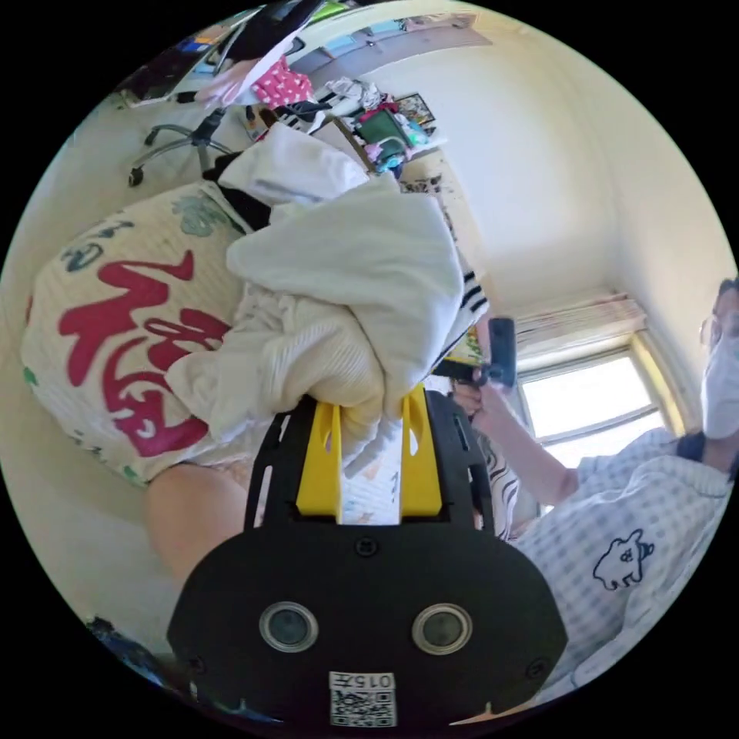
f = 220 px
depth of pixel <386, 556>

Roughly 4.4 cm.

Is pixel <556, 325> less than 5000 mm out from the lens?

Yes

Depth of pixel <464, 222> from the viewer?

188.1 cm, roughly.

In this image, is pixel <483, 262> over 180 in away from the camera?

No

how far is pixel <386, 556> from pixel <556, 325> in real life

Best guess: 299.9 cm.

